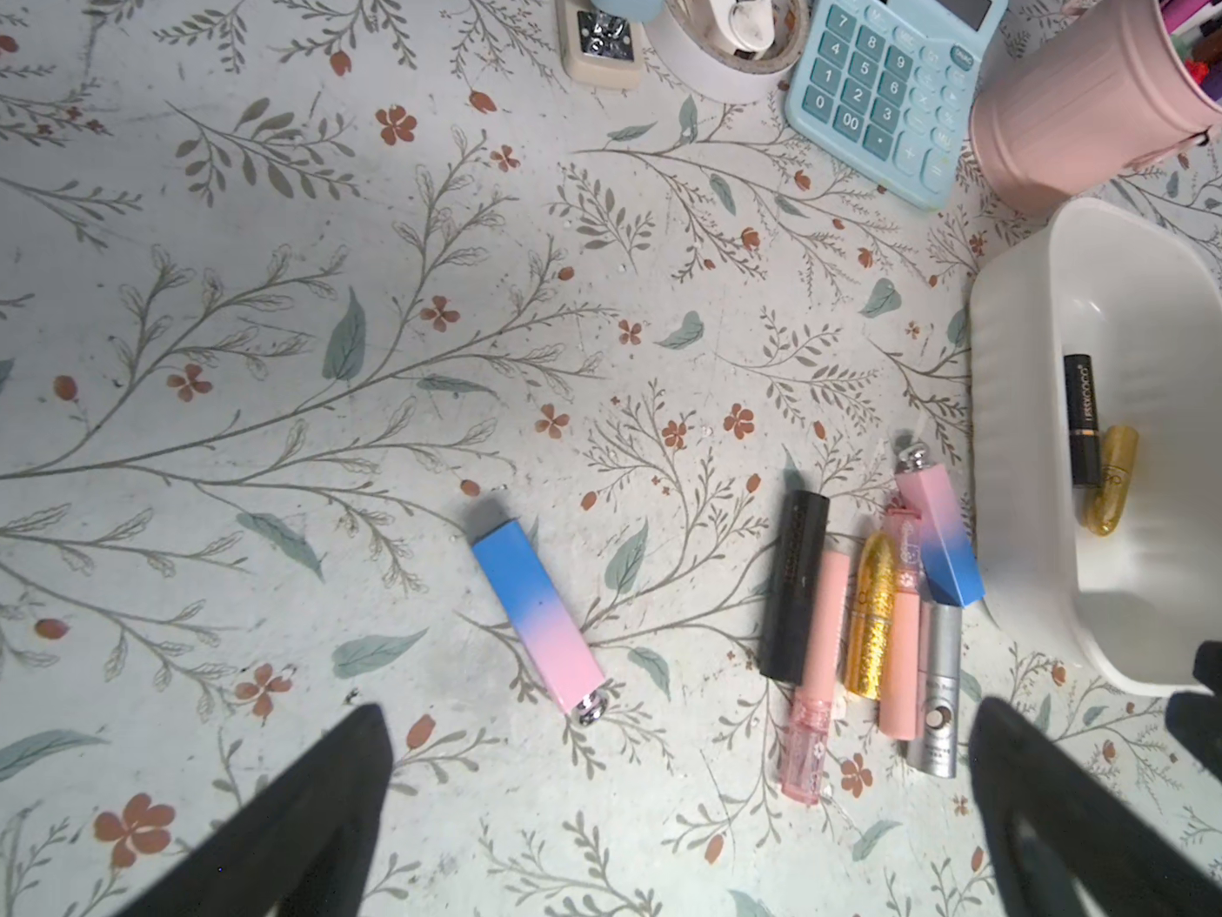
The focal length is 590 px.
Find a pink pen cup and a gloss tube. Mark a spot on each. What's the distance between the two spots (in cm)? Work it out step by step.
Pink pen cup: pixel (1096, 106), depth ~ 33.0 cm
Gloss tube: pixel (811, 705), depth ~ 26.3 cm
Gap across the image ~ 33.4 cm
Depth gap = 33.0 - 26.3 = 6.7 cm
Straight-line distance = sqrt(gap across the image**2 + depth gap**2) = sqrt(33.4**2 + 6.7**2) = 34.1 cm
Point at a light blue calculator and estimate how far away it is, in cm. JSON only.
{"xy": [904, 19], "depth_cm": 35.4}
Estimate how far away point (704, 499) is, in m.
0.276
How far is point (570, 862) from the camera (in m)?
0.227
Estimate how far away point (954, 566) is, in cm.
30.5
